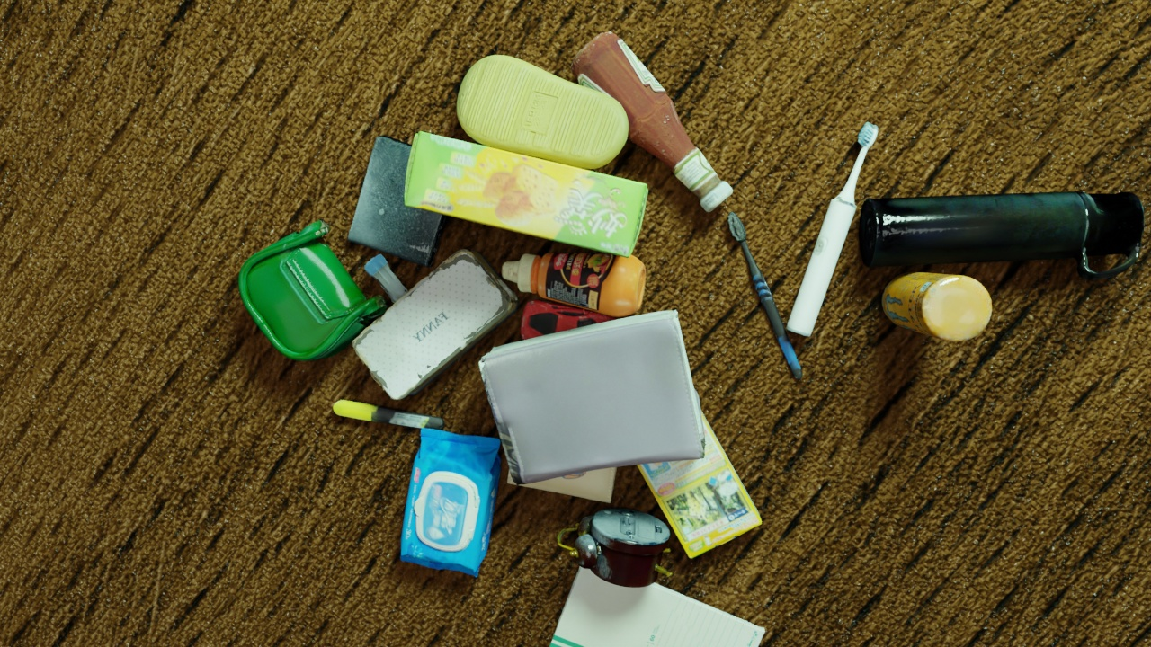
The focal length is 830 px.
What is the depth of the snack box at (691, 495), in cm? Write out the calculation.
Opposite edges: (702, 417), (761, 523)
Real size parallel to the image plane ≈ 12.9 cm
Apparent size = sqrt((761 - 702)^2 + (523 - 417)^2) = 121 px
Distance = focal length * real size / apparent size = 830 * 12.9 / 121 = 88.5 cm
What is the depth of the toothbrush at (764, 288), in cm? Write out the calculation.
Opposite edges: (730, 213), (799, 378)
Real size parallel to the image plane ≈ 18.6 cm
Apparent size = sqrt((799 - 730)^2 + (378 - 213)^2) = 179 px
Distance = focal length * real size / apparent size = 830 * 18.6 / 179 = 86.2 cm
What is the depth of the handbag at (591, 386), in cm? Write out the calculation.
Opposite edges: (496, 424), (692, 380)
Real size parallel to the image plane ≈ 20.1 cm
Apparent size = sqrt((692 - 496)^2 + (424 - 380)^2) = 201 px
Distance = focal length * real size / apparent size = 830 * 20.1 / 201 = 83.0 cm
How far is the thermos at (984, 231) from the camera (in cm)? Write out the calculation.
Opposite edges: (858, 236), (1141, 236)
Real size parallel to the image plane ≈ 27.2 cm
Apparent size = 1141 - 858 = 283 px
Distance = focal length * real size / apparent size = 830 * 27.2 / 283 = 79.8 cm
